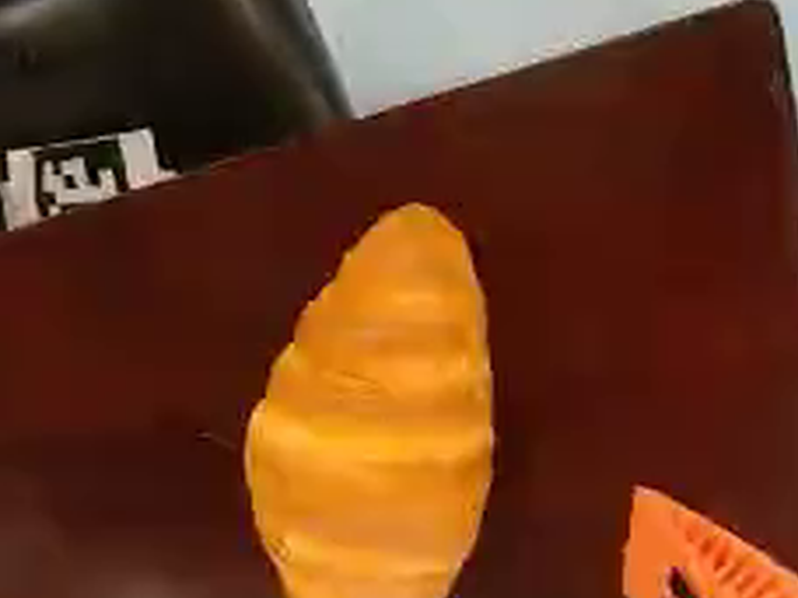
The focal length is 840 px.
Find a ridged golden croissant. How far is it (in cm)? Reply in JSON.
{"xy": [372, 421], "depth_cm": 20.5}
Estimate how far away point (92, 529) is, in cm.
31.5
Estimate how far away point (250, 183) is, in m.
0.243
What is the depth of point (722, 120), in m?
0.187
